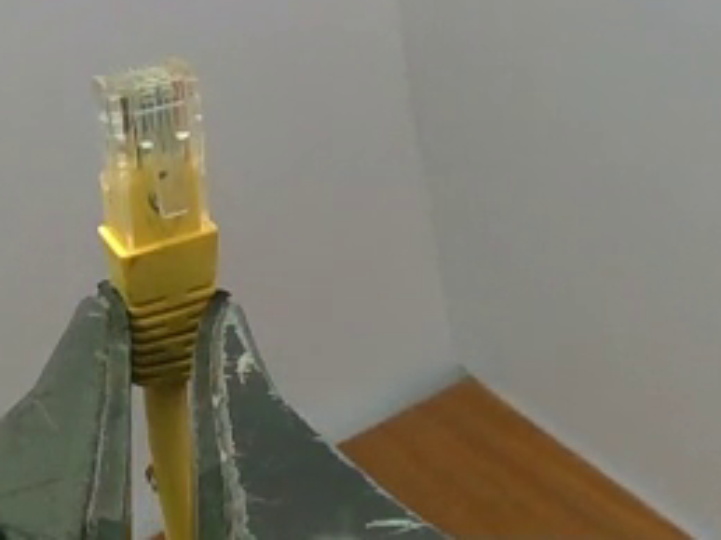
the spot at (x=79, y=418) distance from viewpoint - 4 inches.
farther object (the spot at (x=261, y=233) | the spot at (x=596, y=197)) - The spot at (x=261, y=233).
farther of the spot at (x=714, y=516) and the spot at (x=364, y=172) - The spot at (x=364, y=172).
